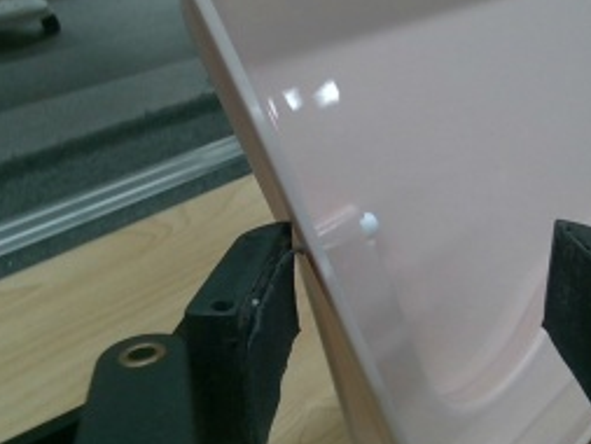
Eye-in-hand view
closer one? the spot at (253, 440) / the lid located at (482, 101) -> the spot at (253, 440)
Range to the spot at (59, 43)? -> 1.630m
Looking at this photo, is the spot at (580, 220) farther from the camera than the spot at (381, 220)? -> yep
